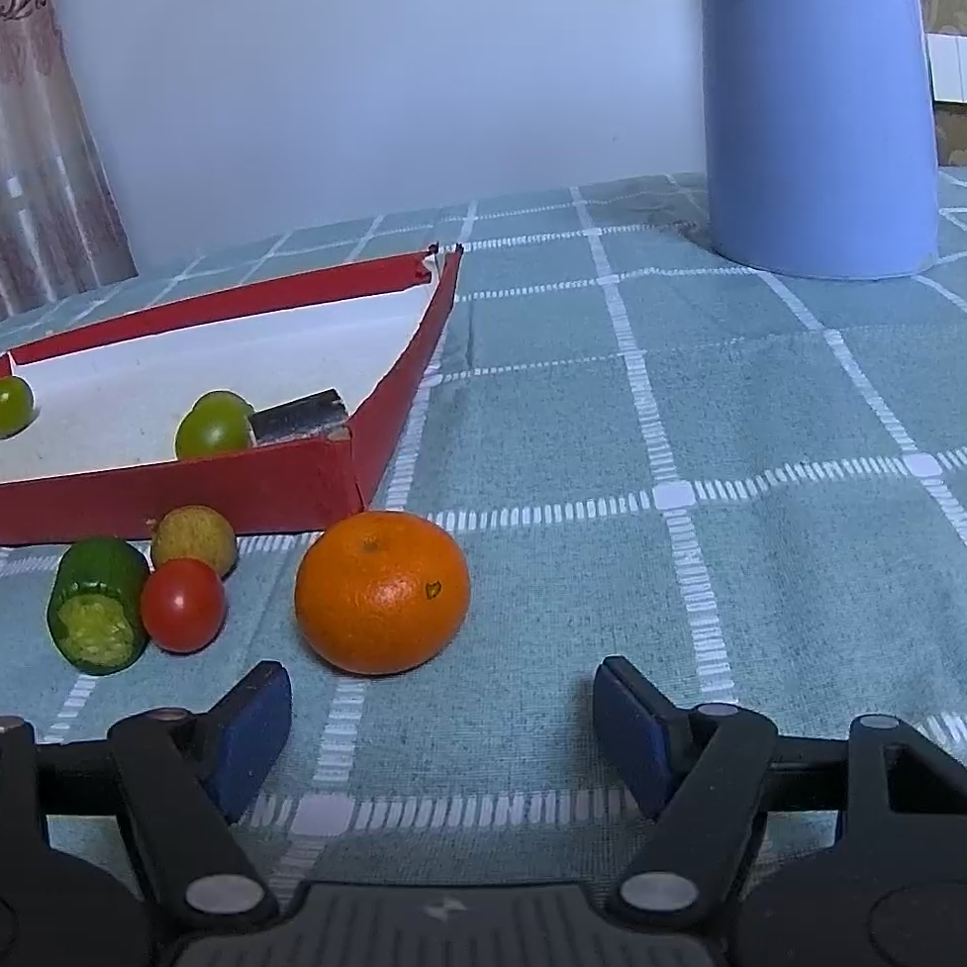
> Should a gripper that must stay clear of the small red tomato at 184,597 avoid moving left from the mandarin at 382,588, as seen by the camera?
yes
> The small red tomato at 184,597 would fall on which page of a book spread, right or left, if the image is printed as-is?
left
> Pushing it toward the image centre, which direction does the yellowish fruit at 195,530 go: left or right?
right
> Reading the image from right to left, which do you come to first, the mandarin at 382,588 or the yellowish fruit at 195,530?
the mandarin
